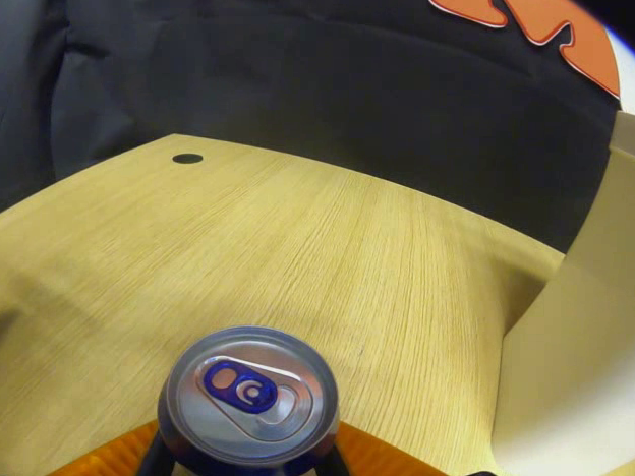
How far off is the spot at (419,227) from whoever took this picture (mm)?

About 462mm

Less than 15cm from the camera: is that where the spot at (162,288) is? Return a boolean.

False

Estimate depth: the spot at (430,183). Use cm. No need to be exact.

About 57cm

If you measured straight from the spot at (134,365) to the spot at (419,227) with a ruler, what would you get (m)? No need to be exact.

About 0.41m

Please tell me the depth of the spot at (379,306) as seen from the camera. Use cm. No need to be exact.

About 30cm

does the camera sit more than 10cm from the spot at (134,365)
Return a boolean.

True

